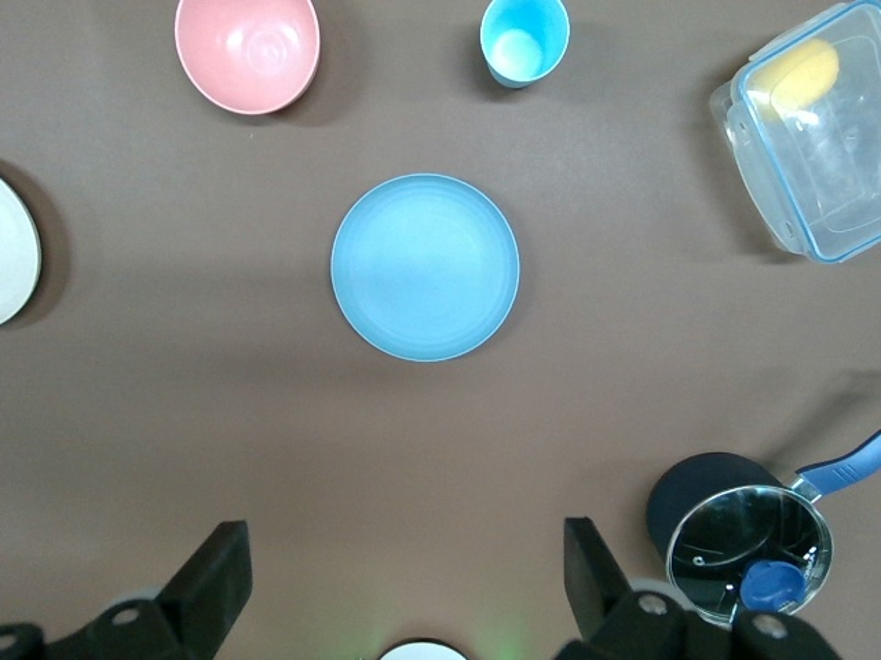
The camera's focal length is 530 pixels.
To bring the jaws onto the blue plate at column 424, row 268 vertically in the wrist view, the gripper should travel 80 mm up.
The blue plate lies ahead of the gripper tips, along the gripper axis, by 431 mm.
